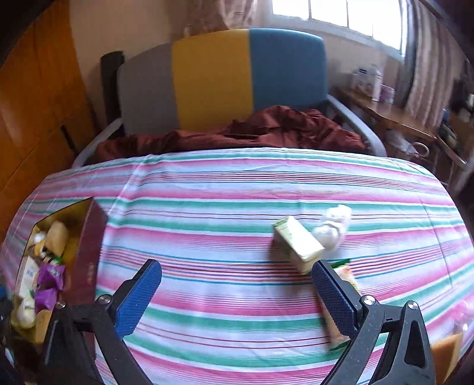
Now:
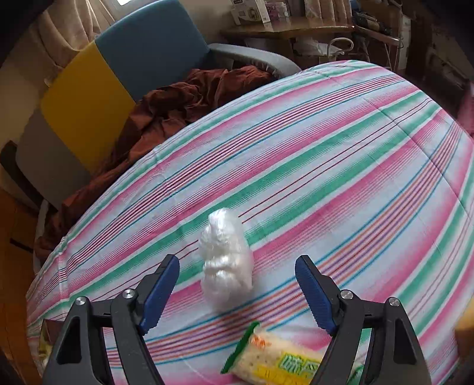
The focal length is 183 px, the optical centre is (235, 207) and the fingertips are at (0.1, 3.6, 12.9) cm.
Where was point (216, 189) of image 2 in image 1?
[328, 195]
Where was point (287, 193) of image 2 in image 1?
[364, 218]
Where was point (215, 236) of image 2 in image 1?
[342, 215]
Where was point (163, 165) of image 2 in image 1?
[292, 162]
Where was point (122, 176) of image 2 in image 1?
[250, 149]
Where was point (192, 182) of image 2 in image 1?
[313, 183]
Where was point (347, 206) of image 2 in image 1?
[389, 239]
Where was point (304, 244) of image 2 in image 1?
[365, 245]
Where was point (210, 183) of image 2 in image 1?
[326, 190]
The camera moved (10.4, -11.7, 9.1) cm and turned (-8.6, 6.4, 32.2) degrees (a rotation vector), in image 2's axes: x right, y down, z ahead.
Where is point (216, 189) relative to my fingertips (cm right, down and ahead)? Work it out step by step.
Same point in image 1: (328, 195)
Lens distortion: too large to triangulate
Estimated depth ≈ 20.2 cm
Right of the camera = (x - centre x) * depth / focal length = (216 - 235) * 20.2 / 183 = -2.1 cm
Down from the camera = (y - centre y) * depth / focal length = (189 - 207) * 20.2 / 183 = -2.0 cm
Offset = (right, down, depth) - fingertips = (-2.1, -2.0, 20.2) - (0.1, 3.6, 12.9) = (-2.2, -5.6, 7.3) cm
If I closed now, would that point be between the fingertips? no
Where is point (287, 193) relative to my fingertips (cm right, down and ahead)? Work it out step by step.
Same point in image 1: (364, 218)
Lens distortion: too large to triangulate
Estimated depth ≈ 17.6 cm
Right of the camera = (x - centre x) * depth / focal length = (287 - 235) * 17.6 / 183 = 5.0 cm
Down from the camera = (y - centre y) * depth / focal length = (193 - 207) * 17.6 / 183 = -1.3 cm
Offset = (right, down, depth) - fingertips = (5.0, -1.3, 17.6) - (0.1, 3.6, 12.9) = (4.9, -4.9, 4.7) cm
If I closed now, would that point be between the fingertips? no
